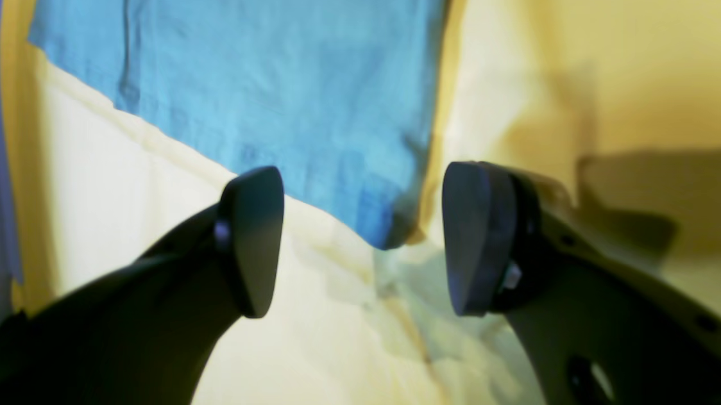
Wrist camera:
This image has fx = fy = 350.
The spot at pixel (656, 247) is how far from the camera? Answer in centimeters.

10.6 cm

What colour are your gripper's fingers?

Black

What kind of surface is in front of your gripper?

A pale, cream-coloured surface

Please determine whether the spot at pixel (192, 18) is closer to the camera than the spot at pixel (444, 288). Yes or no?

No

What is the depth value of the spot at (262, 73)? Answer in centimeters.

17.7 cm

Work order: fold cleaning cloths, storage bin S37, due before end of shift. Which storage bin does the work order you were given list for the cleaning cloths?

The work order lists storage bin S37.

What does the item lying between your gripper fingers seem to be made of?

Fabric

